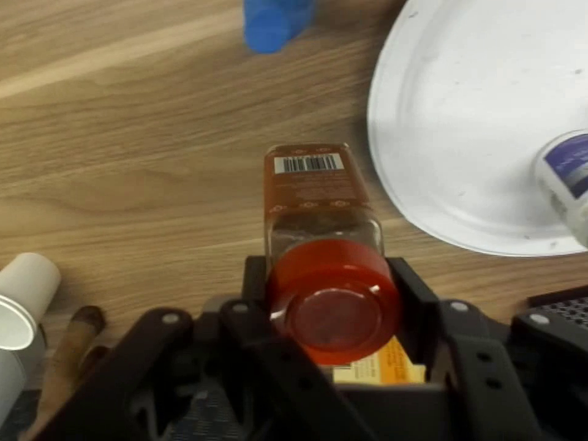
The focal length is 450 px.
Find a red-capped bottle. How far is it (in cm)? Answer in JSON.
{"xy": [327, 264], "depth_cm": 13.5}
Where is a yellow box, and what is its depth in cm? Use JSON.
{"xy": [392, 365], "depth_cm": 33.4}
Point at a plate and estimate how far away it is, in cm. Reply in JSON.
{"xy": [468, 116], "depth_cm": 27.2}
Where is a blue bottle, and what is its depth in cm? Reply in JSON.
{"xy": [276, 25], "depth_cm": 16.0}
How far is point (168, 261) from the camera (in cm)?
38.5
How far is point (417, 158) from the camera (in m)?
0.284
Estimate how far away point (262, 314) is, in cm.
12.1
